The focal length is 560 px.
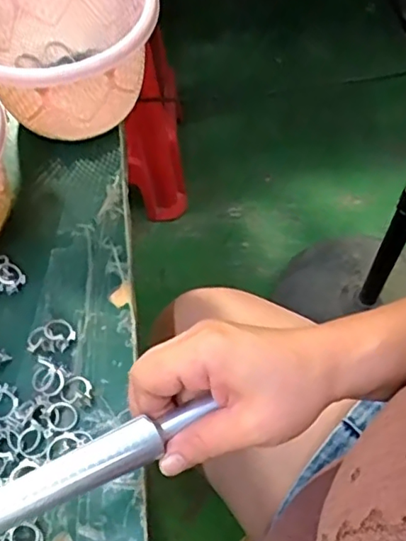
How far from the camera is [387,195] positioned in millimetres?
1522

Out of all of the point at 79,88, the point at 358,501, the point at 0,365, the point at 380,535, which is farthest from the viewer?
the point at 79,88

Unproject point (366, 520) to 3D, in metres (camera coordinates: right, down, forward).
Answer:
(0.063, 0.096, 0.208)

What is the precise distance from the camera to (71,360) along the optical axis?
0.37 metres

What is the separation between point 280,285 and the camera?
127.3 cm

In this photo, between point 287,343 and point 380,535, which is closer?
point 380,535

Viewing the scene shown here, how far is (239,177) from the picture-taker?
5.594 ft

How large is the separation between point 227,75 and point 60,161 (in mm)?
1236

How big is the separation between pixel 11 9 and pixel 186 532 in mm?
839

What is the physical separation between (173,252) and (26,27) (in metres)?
0.84

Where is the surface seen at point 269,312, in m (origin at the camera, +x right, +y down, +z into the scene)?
(0.063, 0.040, 0.530)

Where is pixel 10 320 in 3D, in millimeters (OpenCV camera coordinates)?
(-133, 35, 387)

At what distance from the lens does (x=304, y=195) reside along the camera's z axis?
1.41 metres

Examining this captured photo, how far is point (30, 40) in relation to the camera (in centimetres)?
49.1

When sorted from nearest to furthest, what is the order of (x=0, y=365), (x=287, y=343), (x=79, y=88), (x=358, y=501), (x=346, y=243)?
(x=358, y=501) < (x=287, y=343) < (x=0, y=365) < (x=79, y=88) < (x=346, y=243)

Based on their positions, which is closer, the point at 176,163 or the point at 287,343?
the point at 287,343

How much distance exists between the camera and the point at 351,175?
1532mm

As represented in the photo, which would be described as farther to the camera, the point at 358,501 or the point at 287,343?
the point at 287,343

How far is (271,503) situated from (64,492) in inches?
9.83

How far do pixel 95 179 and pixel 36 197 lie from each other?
0.05m

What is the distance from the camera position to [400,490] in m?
0.20

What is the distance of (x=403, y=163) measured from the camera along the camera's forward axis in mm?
1446
